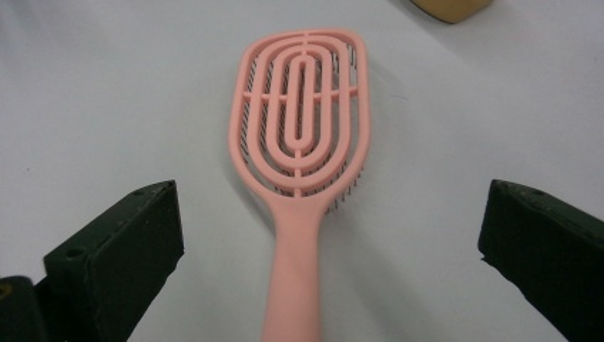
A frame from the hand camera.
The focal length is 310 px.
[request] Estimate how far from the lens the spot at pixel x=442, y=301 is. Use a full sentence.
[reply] The distance from the camera to the spot at pixel x=442, y=301 is 6.0 inches.
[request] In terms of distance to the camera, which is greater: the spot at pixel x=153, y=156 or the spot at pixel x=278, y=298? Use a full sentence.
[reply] Comparing how far the spot at pixel x=153, y=156 and the spot at pixel x=278, y=298 are from the camera, the farther is the spot at pixel x=153, y=156.
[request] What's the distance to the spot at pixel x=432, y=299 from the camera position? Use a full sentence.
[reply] The scene depth at the spot at pixel x=432, y=299 is 6.0 inches.
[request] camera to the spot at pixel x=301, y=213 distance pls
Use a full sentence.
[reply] The depth of the spot at pixel x=301, y=213 is 5.8 inches.
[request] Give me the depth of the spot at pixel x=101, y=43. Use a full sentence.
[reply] The camera is separated from the spot at pixel x=101, y=43 by 9.1 inches.
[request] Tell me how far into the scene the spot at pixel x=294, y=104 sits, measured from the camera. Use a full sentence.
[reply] The distance between the camera and the spot at pixel x=294, y=104 comes out to 6.5 inches.
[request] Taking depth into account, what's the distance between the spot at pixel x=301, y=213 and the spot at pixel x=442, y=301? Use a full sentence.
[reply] The vector from the spot at pixel x=301, y=213 to the spot at pixel x=442, y=301 has a length of 3.3 inches.
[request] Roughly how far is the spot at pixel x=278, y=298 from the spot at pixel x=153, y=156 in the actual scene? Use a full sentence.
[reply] In the real scene, the spot at pixel x=278, y=298 and the spot at pixel x=153, y=156 are separated by 4.7 inches, point to point.
